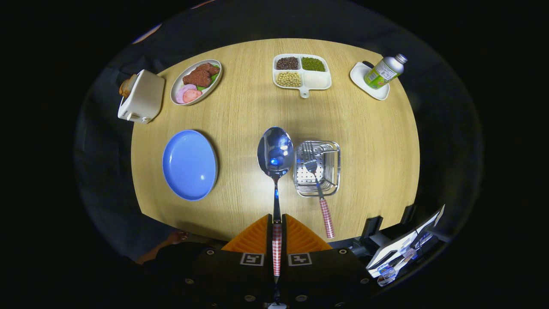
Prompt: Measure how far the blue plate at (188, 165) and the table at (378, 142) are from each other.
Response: ~20.2 in

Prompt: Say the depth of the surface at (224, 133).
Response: ~13.0 in

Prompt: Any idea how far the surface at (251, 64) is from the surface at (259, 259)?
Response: ~19.1 in

